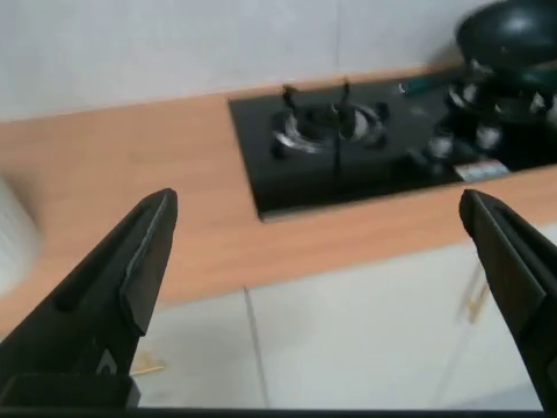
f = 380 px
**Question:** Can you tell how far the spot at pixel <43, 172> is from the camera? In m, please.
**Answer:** Approximately 0.604 meters.

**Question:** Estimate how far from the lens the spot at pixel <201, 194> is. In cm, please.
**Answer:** 53.9 centimeters, roughly.

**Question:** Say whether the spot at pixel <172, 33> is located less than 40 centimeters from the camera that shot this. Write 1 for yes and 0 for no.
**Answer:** 0

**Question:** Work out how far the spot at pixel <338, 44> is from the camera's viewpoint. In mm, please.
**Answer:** That's 871 millimeters.

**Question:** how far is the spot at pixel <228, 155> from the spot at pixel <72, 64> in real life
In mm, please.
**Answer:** About 437 millimeters apart.

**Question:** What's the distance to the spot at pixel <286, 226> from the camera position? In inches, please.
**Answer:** Around 19.2 inches.

